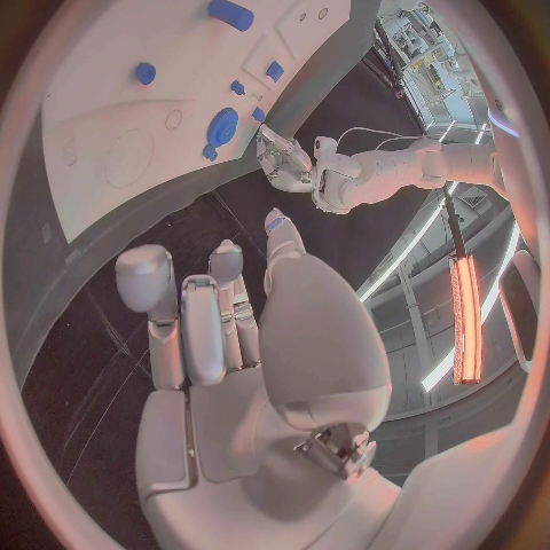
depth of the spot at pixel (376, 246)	1.01 m
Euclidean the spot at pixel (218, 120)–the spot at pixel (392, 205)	1.23 m
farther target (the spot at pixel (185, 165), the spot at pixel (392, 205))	the spot at pixel (392, 205)
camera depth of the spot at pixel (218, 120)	0.18 m
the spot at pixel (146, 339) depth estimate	0.52 m
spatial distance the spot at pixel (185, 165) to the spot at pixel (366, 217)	1.07 m
